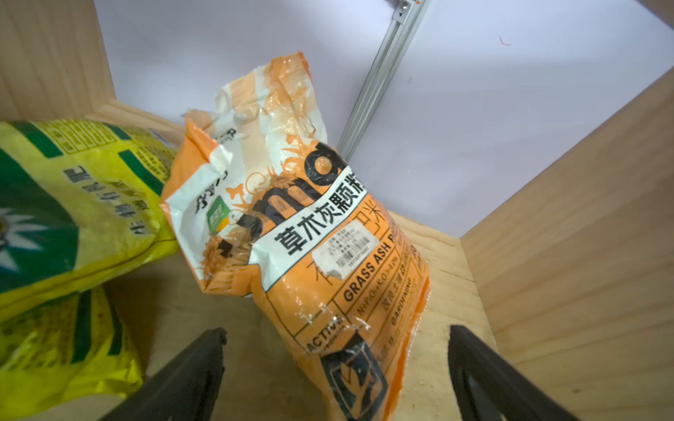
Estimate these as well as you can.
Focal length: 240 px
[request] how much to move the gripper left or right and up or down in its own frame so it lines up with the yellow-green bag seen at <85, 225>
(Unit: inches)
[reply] 3.6 inches left, 1.7 inches up.
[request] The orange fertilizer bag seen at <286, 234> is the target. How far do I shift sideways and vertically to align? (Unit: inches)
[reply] 1.0 inches left, 0.9 inches up.
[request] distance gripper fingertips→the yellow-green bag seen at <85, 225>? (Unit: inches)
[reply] 4.0 inches.
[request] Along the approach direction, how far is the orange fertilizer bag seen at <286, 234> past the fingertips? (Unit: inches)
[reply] 1.5 inches.
